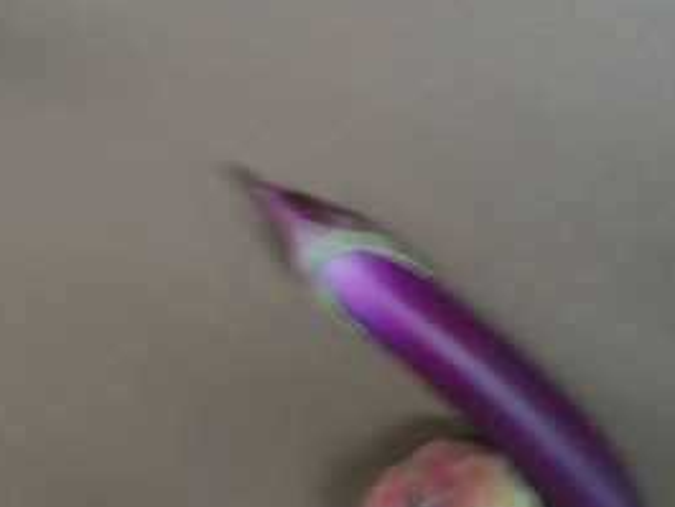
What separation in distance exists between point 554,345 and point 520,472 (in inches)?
2.22

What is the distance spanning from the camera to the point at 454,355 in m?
0.40

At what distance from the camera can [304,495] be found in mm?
479

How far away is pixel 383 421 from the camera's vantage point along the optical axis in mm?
461

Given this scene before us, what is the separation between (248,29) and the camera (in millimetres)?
389

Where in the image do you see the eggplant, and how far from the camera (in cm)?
(469, 370), 40.3 cm

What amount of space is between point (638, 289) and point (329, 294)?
136mm

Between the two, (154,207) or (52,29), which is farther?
(154,207)

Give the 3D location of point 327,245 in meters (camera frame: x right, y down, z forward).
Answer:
(-0.005, -0.003, 0.388)

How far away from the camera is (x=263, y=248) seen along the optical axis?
0.43 metres

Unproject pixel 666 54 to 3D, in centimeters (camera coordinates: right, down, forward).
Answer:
(12.6, -7.8, 39.2)

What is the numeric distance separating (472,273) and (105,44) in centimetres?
18.2

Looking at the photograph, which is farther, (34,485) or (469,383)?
(34,485)

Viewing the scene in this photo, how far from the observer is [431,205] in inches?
16.49

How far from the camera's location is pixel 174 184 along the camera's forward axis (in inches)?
16.37

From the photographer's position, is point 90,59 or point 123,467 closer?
point 90,59

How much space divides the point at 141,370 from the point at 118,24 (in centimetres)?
16.0

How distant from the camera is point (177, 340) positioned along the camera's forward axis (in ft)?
1.46
